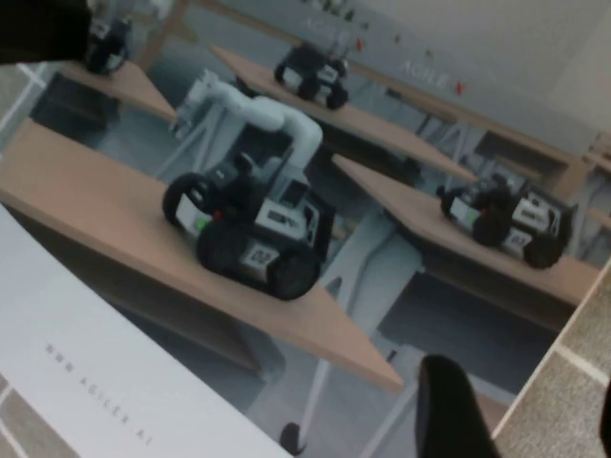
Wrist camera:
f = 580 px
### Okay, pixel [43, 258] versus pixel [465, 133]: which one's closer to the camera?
pixel [465, 133]

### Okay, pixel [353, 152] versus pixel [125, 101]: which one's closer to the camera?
pixel [353, 152]

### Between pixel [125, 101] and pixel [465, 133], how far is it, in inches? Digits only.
5.1

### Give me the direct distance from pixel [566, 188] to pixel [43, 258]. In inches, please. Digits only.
7.1

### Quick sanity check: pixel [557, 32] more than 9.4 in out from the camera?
No

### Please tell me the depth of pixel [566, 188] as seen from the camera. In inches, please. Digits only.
6.1

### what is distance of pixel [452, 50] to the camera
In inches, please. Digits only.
6.8

